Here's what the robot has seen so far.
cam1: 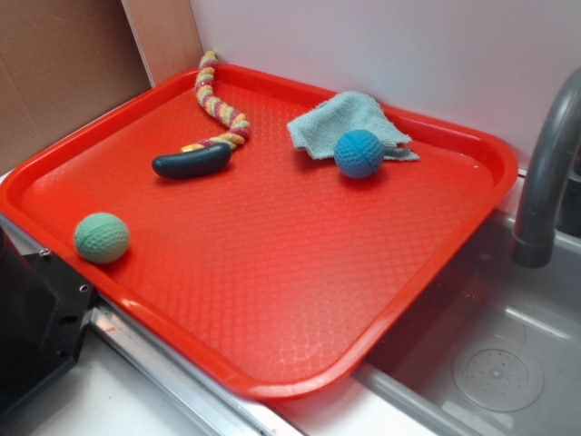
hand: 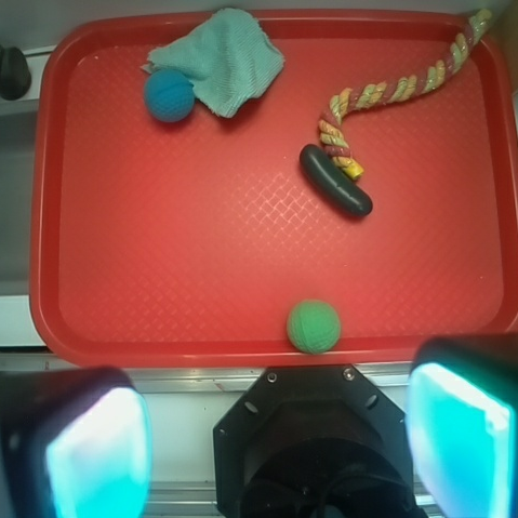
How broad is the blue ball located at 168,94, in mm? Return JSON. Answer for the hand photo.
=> {"value_mm": 37}
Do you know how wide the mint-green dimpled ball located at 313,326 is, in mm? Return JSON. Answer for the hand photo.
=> {"value_mm": 39}
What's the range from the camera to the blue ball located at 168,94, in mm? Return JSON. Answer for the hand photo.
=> {"value_mm": 264}
